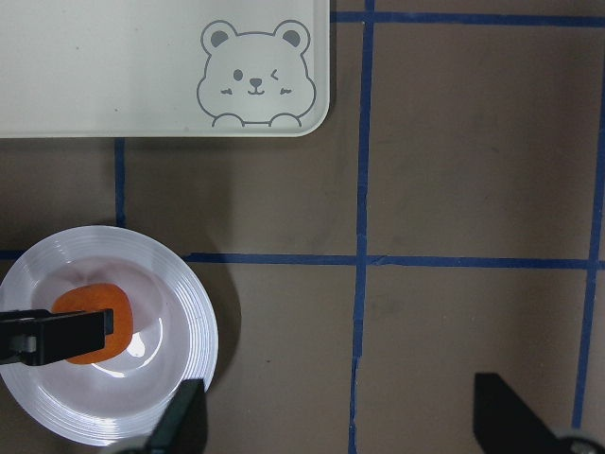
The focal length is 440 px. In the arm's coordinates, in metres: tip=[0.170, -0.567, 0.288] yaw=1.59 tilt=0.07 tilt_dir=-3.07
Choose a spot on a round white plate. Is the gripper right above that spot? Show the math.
Round white plate: pixel (99, 404)
Going straight down, the gripper lands at: (318, 270)
Offset right in the image: about -0.228 m
Offset up in the image: about -0.130 m
Image right, in the arm's axes = (cos(yaw), sin(yaw)) = (cos(1.59), sin(1.59)) = (-0.019, 1.000)
Image up, in the arm's axes = (-sin(yaw), cos(yaw)) = (-1.000, -0.019)
Move = offset right * image right + offset up * image up = -0.228 * (-0.019, 1.000) + (-0.130) * (-1.000, -0.019) = (0.134, -0.226) m
Target = tip + move = (0.170, -0.567) + (0.134, -0.226) = (0.304, -0.793) m
Length of the move = sqrt(0.134^2 + (-0.226)^2) = 0.263 m
Lined up (within 0.02 m)? 0.263 >= 0.02, so no
